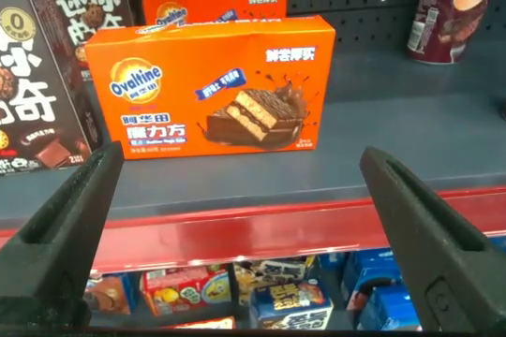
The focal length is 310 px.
Query: Estimate the orange wafer box's real width, not how big it looks in the image.
Result: 104 mm
Query: I'm curious how long the orange wafer box is.
Result: 173 mm
